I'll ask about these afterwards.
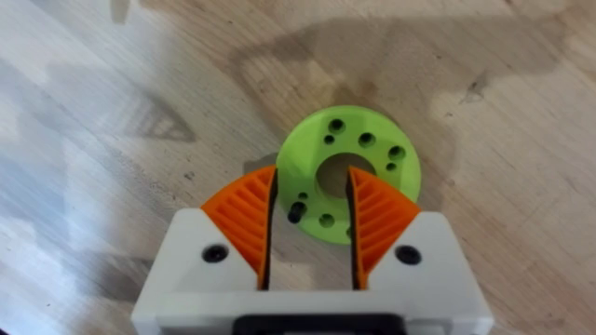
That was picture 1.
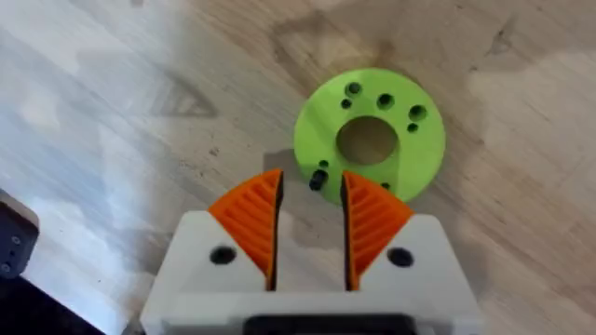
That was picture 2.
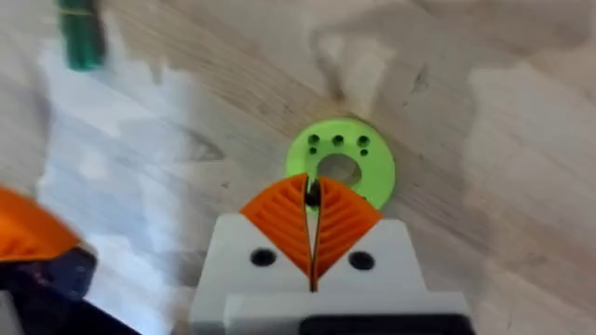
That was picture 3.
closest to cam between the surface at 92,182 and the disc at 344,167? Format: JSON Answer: {"result": "disc at 344,167"}
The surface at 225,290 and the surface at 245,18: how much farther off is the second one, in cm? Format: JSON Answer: {"result_cm": 16.2}
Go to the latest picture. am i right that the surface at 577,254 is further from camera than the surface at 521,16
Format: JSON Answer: {"result": true}
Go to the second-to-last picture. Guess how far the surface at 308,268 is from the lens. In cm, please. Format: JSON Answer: {"result_cm": 26.5}
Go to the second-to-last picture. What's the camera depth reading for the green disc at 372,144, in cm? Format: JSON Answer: {"result_cm": 22.0}
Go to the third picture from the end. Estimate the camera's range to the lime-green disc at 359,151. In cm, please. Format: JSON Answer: {"result_cm": 19.3}
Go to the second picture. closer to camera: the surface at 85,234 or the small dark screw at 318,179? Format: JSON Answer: {"result": "small dark screw at 318,179"}
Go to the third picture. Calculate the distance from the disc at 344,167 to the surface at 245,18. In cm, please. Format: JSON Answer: {"result_cm": 14.4}
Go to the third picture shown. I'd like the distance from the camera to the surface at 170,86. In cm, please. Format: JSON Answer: {"result_cm": 29.8}
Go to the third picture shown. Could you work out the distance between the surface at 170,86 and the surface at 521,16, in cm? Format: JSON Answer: {"result_cm": 27.4}
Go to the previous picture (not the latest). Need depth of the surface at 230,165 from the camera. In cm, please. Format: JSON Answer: {"result_cm": 24.6}
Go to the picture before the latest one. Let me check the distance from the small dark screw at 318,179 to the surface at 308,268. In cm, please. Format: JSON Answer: {"result_cm": 8.7}
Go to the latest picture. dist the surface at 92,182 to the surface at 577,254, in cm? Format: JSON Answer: {"result_cm": 45.4}
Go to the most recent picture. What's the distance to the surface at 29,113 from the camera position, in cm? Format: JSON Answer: {"result_cm": 34.0}
